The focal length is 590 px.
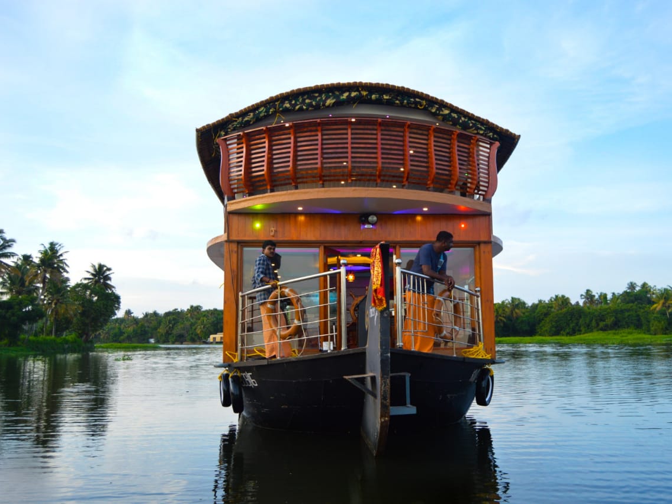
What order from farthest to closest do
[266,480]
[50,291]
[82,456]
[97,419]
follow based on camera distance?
1. [50,291]
2. [97,419]
3. [82,456]
4. [266,480]

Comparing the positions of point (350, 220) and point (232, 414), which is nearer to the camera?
point (350, 220)

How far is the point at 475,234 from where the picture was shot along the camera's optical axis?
906 cm

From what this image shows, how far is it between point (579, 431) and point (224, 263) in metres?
5.62

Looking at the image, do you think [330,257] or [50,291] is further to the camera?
[50,291]

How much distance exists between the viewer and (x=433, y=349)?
7.85 metres

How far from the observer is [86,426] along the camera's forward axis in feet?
30.0

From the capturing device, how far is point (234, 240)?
8.92m

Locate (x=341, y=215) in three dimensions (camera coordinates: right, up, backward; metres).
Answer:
(0.09, 0.56, -9.04)

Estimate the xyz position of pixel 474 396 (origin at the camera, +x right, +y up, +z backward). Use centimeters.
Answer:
(205, -214, -865)

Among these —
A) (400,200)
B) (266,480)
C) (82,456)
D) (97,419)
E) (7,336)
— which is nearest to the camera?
(266,480)

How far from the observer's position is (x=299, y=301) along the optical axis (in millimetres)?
7533

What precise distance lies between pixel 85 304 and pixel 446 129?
60.5 metres

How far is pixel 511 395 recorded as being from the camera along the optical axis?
43.0 feet

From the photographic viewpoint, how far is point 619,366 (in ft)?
72.4

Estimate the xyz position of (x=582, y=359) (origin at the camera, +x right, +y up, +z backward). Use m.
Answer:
(11.97, -5.22, -28.18)

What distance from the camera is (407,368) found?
602 cm

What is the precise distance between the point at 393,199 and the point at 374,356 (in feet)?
10.4

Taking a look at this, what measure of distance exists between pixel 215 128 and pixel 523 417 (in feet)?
23.1

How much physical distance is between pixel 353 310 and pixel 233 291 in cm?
180

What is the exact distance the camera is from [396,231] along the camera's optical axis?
8.98 meters

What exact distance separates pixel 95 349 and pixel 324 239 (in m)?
66.1

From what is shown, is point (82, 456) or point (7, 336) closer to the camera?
point (82, 456)
